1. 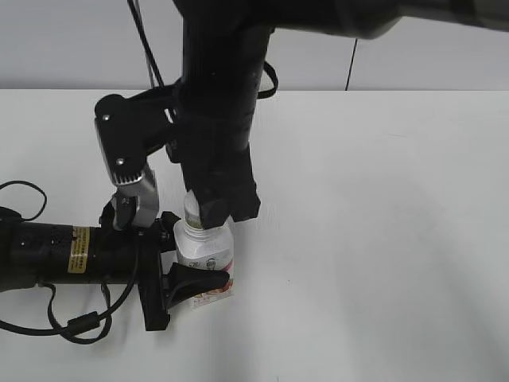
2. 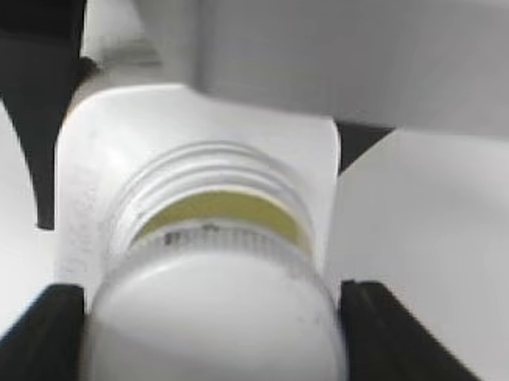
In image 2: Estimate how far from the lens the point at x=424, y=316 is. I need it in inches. 11.2
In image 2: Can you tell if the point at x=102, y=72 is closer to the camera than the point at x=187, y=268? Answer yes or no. No.
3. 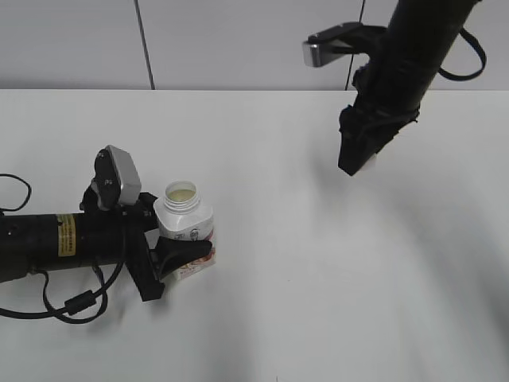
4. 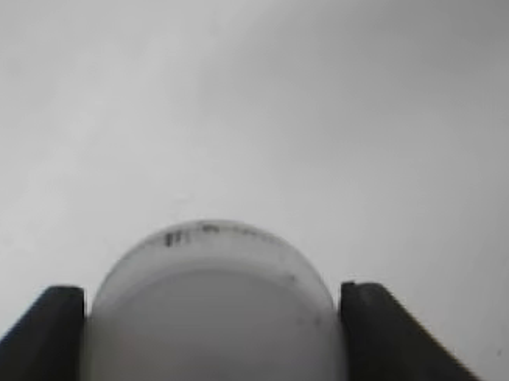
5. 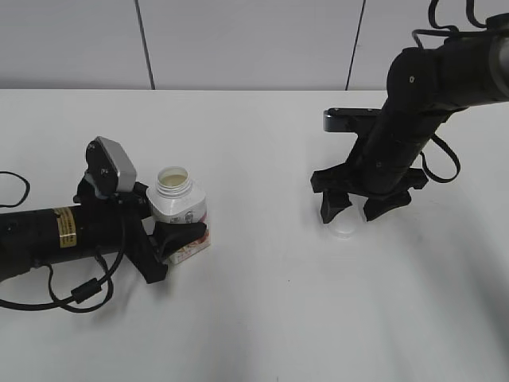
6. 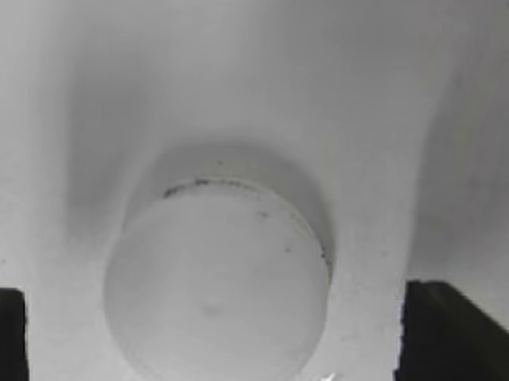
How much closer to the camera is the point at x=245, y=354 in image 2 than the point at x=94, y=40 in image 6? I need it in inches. 0.9
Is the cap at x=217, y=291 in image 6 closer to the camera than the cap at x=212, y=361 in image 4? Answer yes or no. No.
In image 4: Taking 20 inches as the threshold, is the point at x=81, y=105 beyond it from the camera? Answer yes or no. No.
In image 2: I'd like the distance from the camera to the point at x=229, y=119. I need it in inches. 5.8
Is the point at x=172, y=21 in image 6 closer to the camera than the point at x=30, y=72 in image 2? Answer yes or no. Yes.
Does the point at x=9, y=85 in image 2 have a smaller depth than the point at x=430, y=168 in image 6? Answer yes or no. No.
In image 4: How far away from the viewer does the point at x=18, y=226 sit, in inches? 10.5
